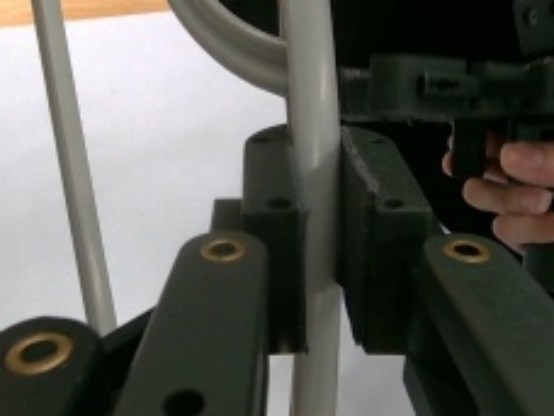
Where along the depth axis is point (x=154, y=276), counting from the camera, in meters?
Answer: Approximately 0.324 meters.
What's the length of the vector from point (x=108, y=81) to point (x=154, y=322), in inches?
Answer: Approximately 16.0 inches.
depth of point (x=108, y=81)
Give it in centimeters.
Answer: Approximately 43.4 centimeters.
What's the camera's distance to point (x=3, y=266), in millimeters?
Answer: Approximately 284 millimeters.
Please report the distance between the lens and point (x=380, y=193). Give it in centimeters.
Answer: Approximately 8.8 centimeters.
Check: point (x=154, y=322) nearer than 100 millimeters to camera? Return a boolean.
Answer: True
